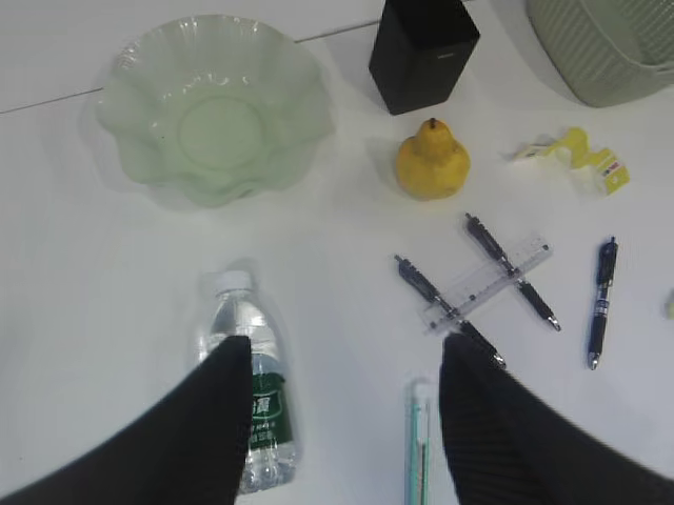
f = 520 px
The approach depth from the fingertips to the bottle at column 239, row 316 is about 31 cm.
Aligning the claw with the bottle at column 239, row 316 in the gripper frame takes 9 cm left and 16 cm down.
